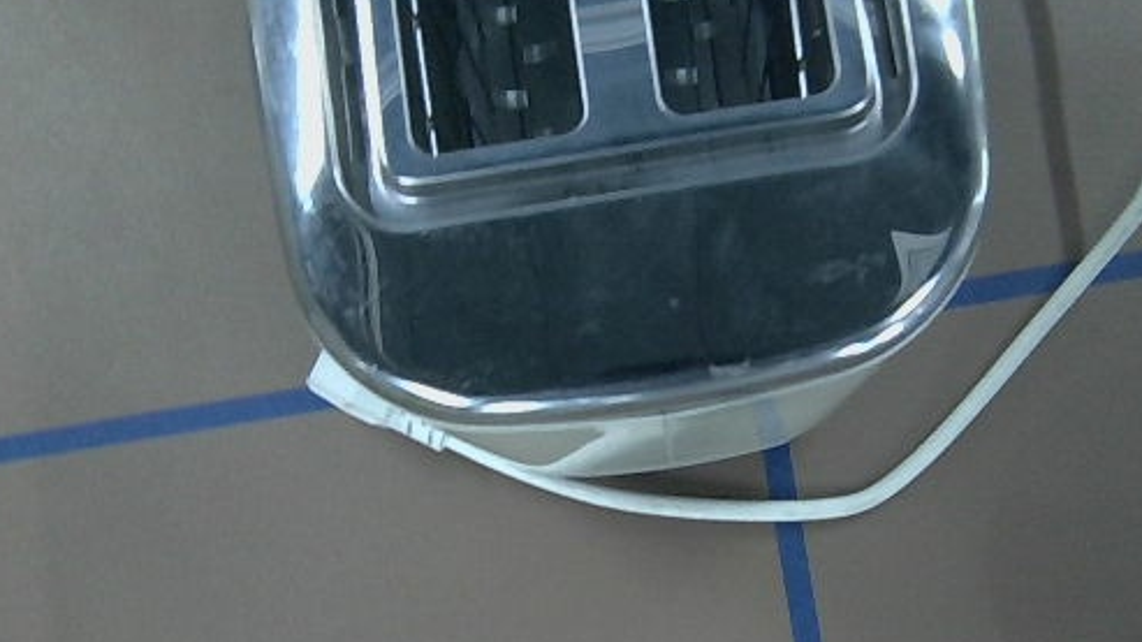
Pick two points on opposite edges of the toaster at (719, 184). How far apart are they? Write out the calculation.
True span: about 15.1 cm
Endpoints: (274, 184), (985, 184)
Span in pixels = 985 - 274 = 711 px
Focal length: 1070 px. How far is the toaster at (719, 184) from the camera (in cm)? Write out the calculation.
Depth = focal length * true span / span in pixels = 1070 * 15.1 / 711 = 22.7 cm
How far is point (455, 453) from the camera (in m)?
0.409
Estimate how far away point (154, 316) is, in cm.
42.1
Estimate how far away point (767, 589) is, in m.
0.398
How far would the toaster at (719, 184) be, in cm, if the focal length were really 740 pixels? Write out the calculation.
Depth = focal length * true span / span in pixels = 740 * 15.1 / 711 = 15.7 cm
